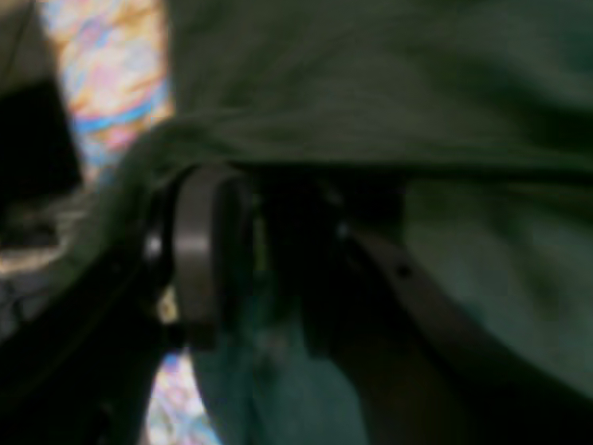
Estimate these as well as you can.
[request] What's the range from the camera to the spot at (x=158, y=265)?
[reply] ~87 millimetres
[request] The spot at (x=88, y=61): less than 400 millimetres from camera?
[reply] Yes
[request] How far is the spot at (x=158, y=265) to the spot at (x=88, y=61)?
[reply] ~146 millimetres
